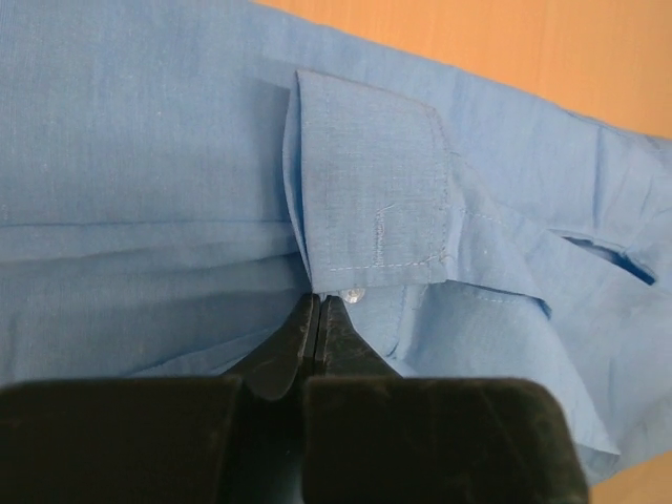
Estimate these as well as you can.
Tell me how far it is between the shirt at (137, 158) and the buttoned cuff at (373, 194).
I'd say 7.1 cm.
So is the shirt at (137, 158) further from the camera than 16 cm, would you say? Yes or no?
no
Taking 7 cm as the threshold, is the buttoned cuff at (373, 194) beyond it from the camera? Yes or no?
yes
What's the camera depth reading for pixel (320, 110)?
Looks like 13.0 cm.
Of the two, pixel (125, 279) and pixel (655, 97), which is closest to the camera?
Pixel (125, 279), I think.
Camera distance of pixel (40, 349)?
It's about 11.4 cm away.
